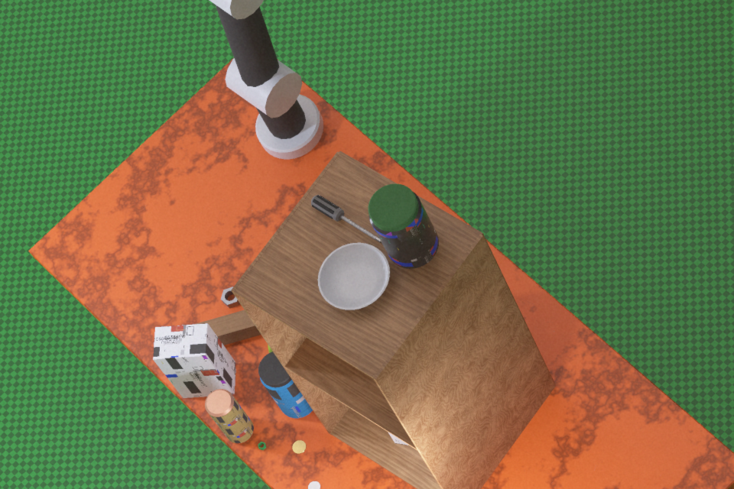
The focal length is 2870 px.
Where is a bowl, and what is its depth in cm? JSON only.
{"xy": [353, 276], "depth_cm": 451.9}
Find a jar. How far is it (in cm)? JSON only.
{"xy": [403, 226], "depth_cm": 438.1}
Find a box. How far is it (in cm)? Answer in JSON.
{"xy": [193, 360], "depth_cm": 504.2}
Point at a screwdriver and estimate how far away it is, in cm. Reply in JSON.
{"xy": [336, 213], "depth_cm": 455.7}
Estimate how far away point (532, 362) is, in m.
4.90
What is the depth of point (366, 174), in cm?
459.9
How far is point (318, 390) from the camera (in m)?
4.97
